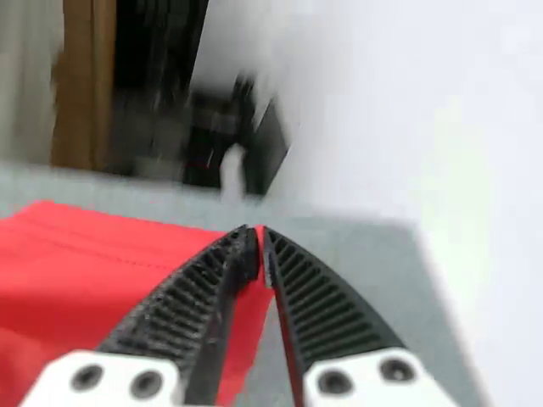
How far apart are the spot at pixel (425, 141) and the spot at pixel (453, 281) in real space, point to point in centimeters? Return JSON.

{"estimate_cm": 24.0}

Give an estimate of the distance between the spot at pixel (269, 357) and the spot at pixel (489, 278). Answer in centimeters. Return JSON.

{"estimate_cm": 33.1}

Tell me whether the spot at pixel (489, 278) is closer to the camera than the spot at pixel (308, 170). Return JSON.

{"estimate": true}

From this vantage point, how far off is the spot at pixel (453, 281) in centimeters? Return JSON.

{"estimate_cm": 59.8}

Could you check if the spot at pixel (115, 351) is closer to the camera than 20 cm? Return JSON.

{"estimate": true}

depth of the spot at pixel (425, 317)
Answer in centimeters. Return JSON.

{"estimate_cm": 55.8}

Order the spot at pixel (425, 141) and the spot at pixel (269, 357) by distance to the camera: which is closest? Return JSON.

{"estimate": "spot at pixel (269, 357)"}

